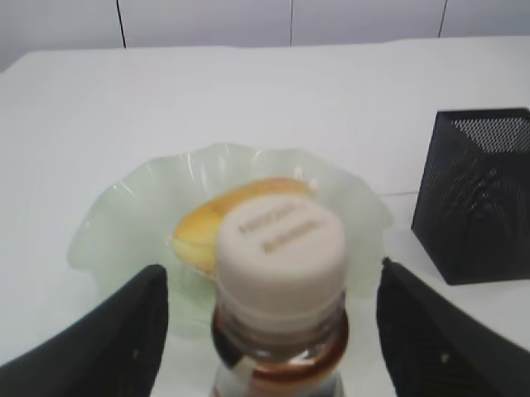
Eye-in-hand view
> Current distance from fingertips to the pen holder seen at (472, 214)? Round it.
I estimate 21 cm.
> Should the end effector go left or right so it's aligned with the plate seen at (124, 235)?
Left, that's it.
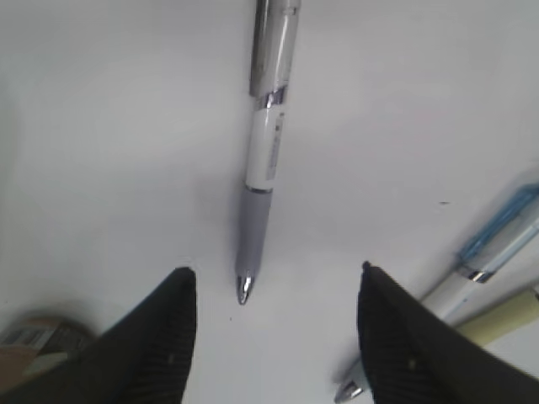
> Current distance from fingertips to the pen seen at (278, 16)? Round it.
I estimate 10 cm.
